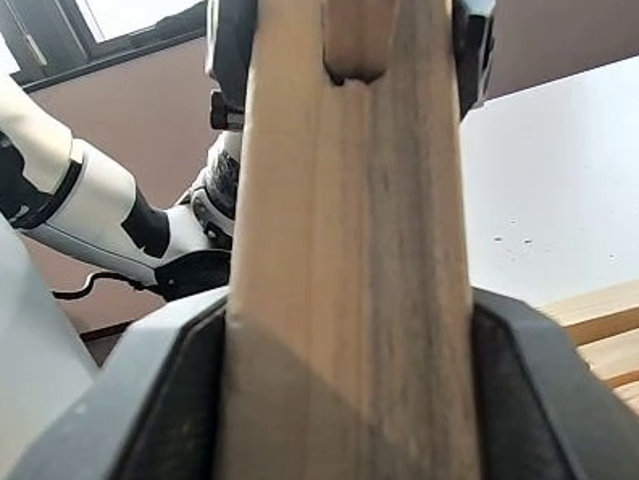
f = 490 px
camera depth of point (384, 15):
9 centimeters.
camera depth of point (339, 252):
8 centimeters.
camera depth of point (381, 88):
10 centimeters.
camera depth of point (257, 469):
7 centimeters.
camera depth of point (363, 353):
8 centimeters.
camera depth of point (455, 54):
11 centimeters.
